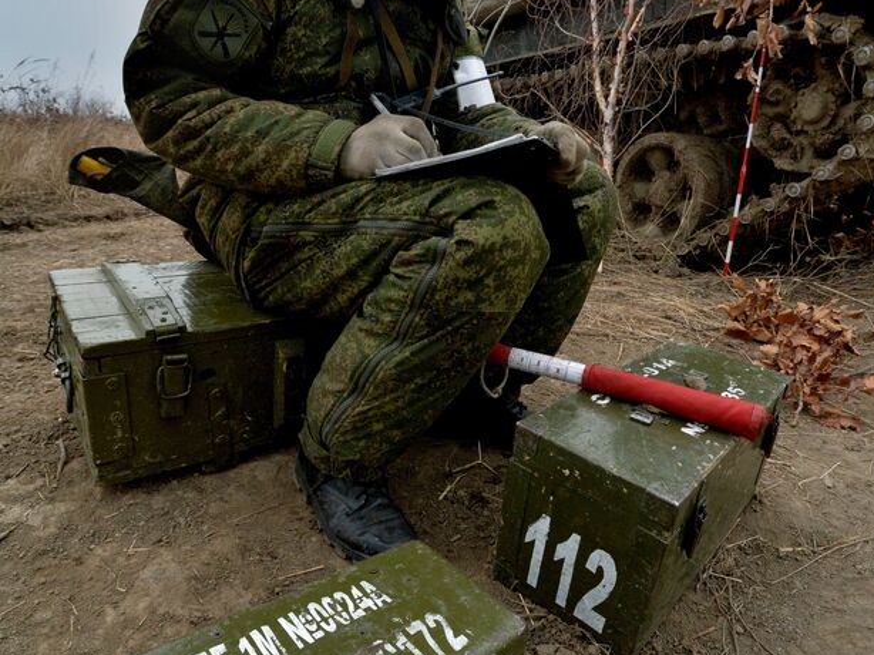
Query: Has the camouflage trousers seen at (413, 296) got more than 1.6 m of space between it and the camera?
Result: No
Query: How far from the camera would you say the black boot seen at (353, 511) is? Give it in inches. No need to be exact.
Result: 52 in
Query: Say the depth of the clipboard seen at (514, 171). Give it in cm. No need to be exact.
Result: 135 cm
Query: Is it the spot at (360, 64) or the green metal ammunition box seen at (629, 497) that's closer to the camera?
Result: The green metal ammunition box seen at (629, 497)
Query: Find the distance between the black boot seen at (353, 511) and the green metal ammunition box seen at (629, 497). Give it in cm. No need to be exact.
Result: 44 cm
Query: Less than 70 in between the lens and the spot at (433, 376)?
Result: Yes
